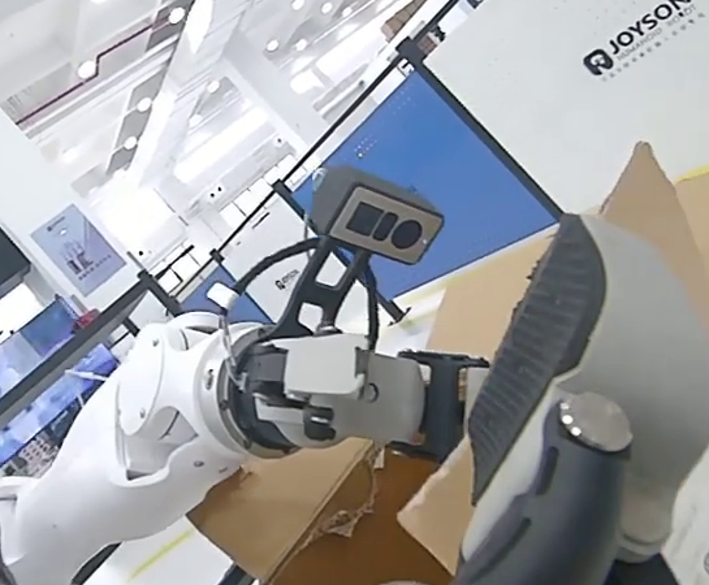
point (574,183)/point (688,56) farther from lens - point (574,183)
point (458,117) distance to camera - 2.8 metres
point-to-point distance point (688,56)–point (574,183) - 0.7 metres
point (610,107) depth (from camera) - 2.5 metres
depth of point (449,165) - 3.0 metres
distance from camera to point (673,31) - 2.1 metres
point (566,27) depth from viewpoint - 2.3 metres
